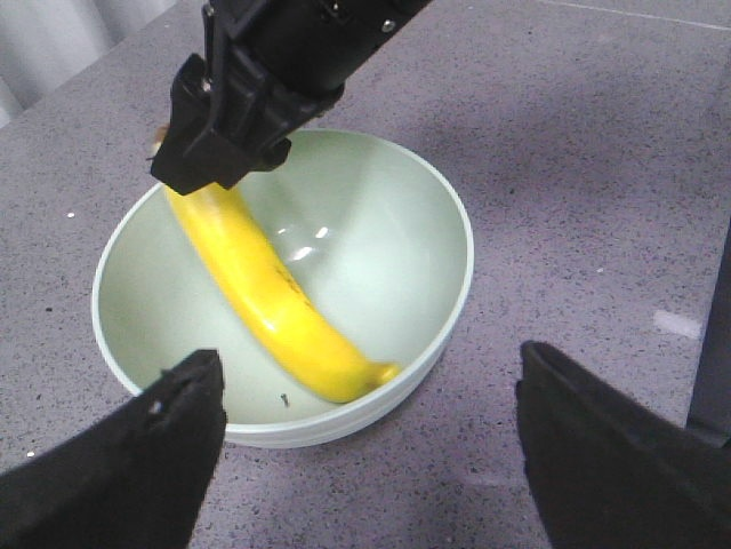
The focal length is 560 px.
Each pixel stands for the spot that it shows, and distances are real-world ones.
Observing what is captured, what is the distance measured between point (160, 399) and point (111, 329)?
21.0cm

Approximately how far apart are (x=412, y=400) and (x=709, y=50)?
0.467 metres

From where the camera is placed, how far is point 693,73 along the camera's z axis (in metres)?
0.528

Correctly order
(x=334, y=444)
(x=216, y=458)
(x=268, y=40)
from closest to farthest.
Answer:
1. (x=216, y=458)
2. (x=268, y=40)
3. (x=334, y=444)

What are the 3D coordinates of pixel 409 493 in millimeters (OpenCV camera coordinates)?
(23, 128, 302)

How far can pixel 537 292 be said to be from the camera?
0.381 metres

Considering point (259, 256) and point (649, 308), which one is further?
point (649, 308)

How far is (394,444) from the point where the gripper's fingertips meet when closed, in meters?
0.216

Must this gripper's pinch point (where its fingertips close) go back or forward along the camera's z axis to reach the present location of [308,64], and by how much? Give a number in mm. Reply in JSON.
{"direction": "forward", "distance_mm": 110}

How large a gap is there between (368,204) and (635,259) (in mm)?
191

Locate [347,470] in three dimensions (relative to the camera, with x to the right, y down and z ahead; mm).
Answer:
(-10, 120, 311)

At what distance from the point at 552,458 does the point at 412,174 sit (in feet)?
0.824

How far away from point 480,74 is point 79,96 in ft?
1.292

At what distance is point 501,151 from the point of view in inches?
18.79

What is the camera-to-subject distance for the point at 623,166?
455 mm

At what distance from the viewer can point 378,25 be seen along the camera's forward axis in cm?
21.6

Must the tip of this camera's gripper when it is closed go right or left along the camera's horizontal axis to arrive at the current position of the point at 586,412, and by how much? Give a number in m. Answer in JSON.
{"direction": "right", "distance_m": 0.034}

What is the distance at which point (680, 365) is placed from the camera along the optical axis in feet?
1.119

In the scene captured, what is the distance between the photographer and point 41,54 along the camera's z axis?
0.584 meters

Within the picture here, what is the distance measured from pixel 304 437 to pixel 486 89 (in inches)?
15.55

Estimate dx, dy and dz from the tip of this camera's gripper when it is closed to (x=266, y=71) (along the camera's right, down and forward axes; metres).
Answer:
(-0.040, -0.105, 0.110)

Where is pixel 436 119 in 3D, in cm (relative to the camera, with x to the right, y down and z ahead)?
(6.4, -12.0, 51.1)

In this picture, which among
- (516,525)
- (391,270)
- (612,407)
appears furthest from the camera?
(391,270)

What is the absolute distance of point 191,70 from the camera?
24.6 centimetres

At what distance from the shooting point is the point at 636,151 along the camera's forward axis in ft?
1.524

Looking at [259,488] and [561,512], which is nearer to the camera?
[561,512]

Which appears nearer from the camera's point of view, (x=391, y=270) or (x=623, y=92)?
(x=391, y=270)
